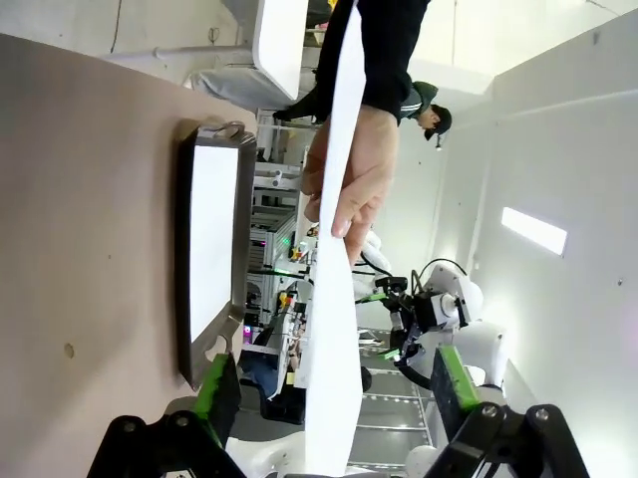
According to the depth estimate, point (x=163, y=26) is 1.65 meters from the camera.
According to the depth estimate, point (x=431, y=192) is 4.78 meters from the camera.
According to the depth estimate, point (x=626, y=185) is 1.57 meters from the camera.
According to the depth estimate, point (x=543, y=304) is 2.37 meters from the camera.
